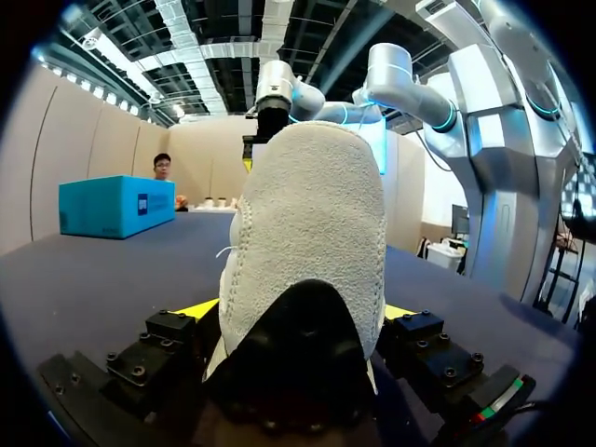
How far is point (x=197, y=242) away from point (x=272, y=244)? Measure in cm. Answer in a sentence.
distance from point (x=197, y=242) to point (x=272, y=244) is roughly 36.3 cm

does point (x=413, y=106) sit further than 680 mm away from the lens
No.

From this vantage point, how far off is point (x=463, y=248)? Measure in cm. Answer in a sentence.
From the lens, point (x=463, y=248) is about 170.2 cm away.

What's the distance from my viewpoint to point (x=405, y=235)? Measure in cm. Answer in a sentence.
Relative to the camera, point (x=405, y=235) sits at a depth of 261.6 cm.

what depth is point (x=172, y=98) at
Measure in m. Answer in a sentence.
Point (x=172, y=98) lies at roughly 4.167 m from the camera.

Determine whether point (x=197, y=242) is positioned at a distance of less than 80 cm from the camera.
Yes.

